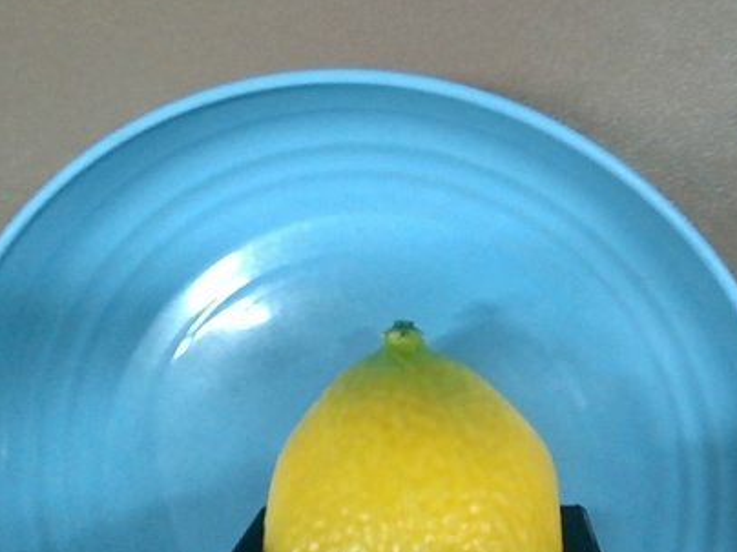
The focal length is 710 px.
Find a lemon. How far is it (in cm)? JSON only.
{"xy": [415, 536], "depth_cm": 11.1}
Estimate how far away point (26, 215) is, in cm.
15.2
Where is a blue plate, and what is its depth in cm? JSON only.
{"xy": [159, 317], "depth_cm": 17.2}
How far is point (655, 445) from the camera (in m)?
0.163
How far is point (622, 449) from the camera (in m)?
0.165
